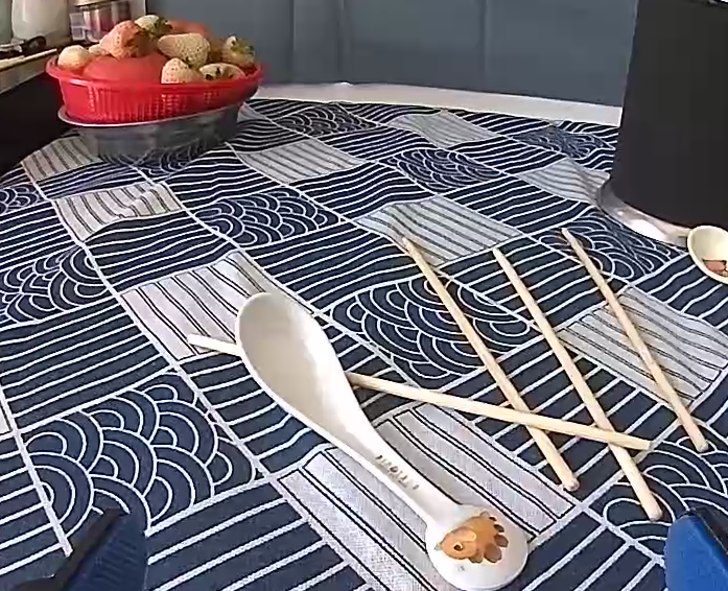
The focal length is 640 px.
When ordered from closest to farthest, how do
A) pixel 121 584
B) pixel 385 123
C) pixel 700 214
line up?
pixel 121 584 → pixel 700 214 → pixel 385 123

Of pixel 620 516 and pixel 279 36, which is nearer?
pixel 620 516

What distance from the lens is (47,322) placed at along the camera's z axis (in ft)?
0.944

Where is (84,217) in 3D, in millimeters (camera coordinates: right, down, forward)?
(-184, -53, 393)

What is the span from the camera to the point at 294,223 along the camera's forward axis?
38.3 cm

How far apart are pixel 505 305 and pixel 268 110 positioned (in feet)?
1.231

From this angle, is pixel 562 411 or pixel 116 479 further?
pixel 562 411

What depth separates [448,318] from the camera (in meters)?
0.296

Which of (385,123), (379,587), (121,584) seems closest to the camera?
(121,584)

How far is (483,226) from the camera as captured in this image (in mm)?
385

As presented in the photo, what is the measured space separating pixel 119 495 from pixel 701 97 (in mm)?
364

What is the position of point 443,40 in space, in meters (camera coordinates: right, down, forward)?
(0.081, -0.272, 0.644)

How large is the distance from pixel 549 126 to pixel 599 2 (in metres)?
0.162

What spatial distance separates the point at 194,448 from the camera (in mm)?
217

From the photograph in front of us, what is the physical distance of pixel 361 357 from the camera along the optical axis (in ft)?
0.873

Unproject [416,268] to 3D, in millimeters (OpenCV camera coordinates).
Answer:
(27, -14, 338)

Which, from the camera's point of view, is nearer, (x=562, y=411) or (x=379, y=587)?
(x=379, y=587)

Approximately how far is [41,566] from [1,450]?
2.42 inches

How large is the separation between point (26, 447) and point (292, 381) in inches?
4.22

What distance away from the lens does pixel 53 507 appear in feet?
0.631

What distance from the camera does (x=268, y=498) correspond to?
20.1cm

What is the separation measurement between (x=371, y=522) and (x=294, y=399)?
5.7cm

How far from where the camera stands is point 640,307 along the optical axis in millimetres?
306
